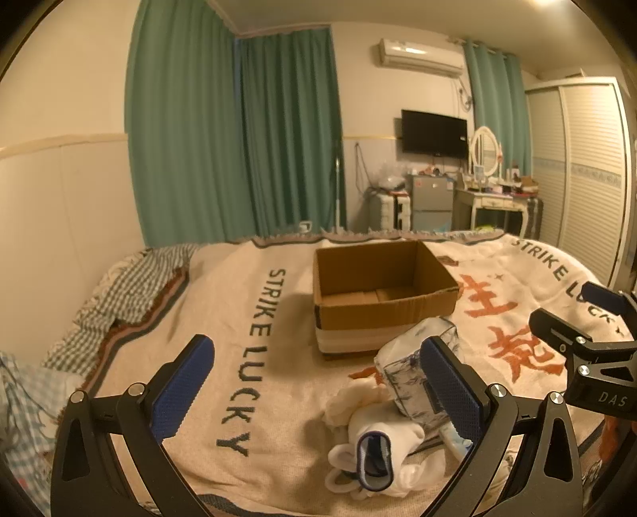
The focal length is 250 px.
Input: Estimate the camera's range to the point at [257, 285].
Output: 55.6 centimetres
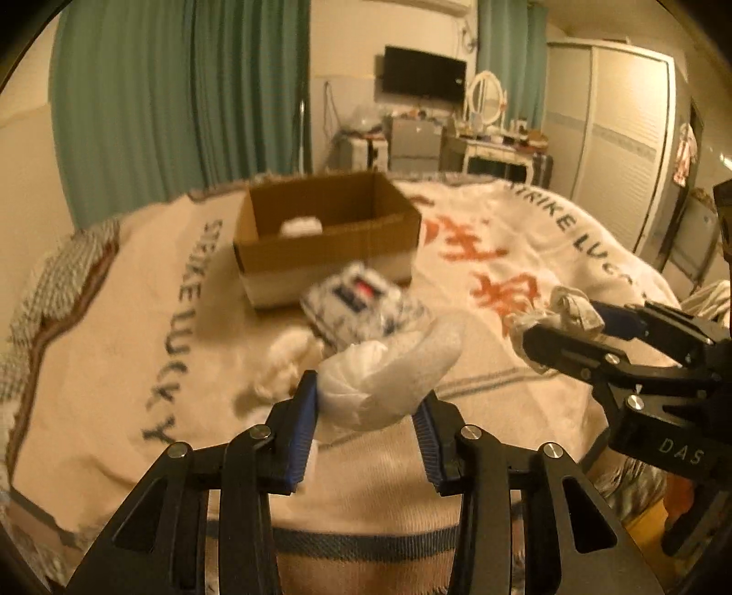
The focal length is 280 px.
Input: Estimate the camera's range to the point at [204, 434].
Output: 21.6 centimetres
